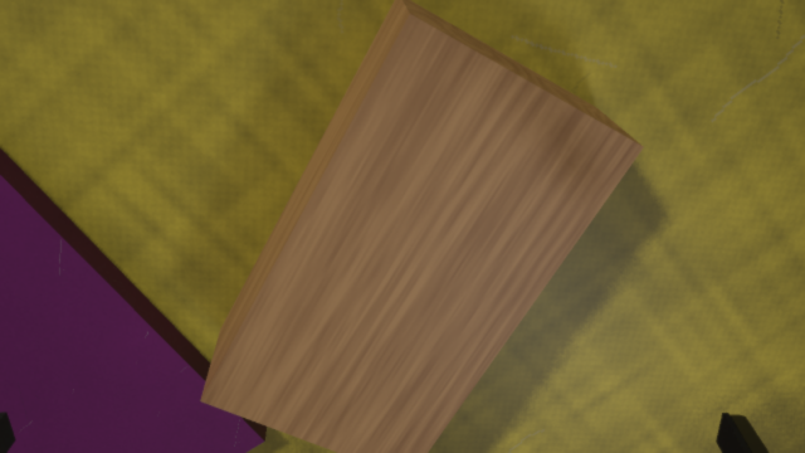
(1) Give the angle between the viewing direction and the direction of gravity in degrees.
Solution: 25 degrees.
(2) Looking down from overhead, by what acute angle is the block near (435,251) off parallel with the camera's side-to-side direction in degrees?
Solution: 61 degrees.
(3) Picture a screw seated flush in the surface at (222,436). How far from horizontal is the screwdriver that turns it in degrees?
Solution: 90 degrees.
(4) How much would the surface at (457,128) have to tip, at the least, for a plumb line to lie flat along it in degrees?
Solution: 90 degrees.
